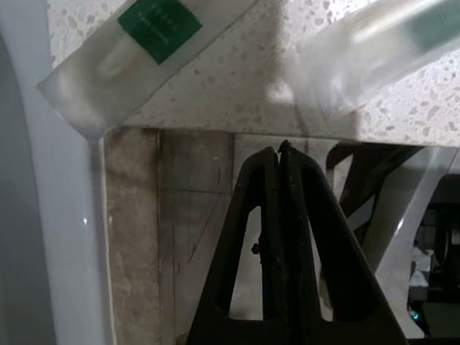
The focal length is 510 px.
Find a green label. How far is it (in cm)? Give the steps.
Location: (156, 19)
Edges: (137, 0), (181, 45)
Size in pixels = √((181 − 137)² + (45 − 0)²) = 63 px
True size ≈ 2.7 cm
Depth = focal length × true size ÷ size in pixels = 510 × 2.7 ÷ 63 = 21.9 cm
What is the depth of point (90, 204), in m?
0.54
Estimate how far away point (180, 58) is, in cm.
23.7
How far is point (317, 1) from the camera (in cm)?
22.2
